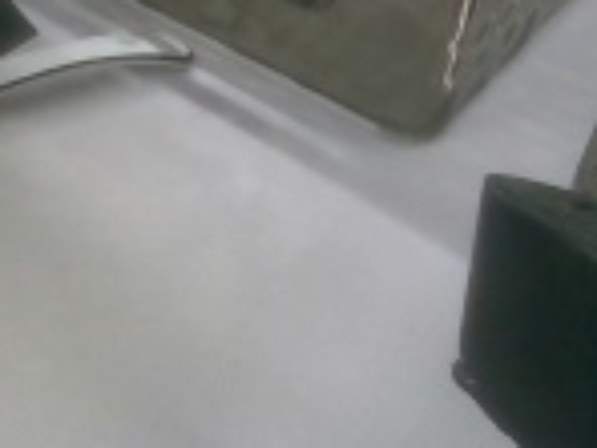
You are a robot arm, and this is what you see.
Which of the point at column 227, row 240 or the point at column 566, row 46 is the shorter distance from the camera? The point at column 227, row 240
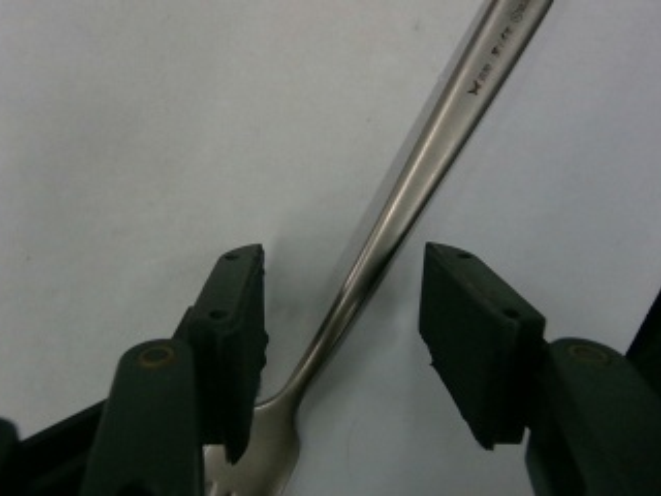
Which of the point at column 23, row 191 or the point at column 548, row 410 is the shorter distance from the camera? The point at column 548, row 410
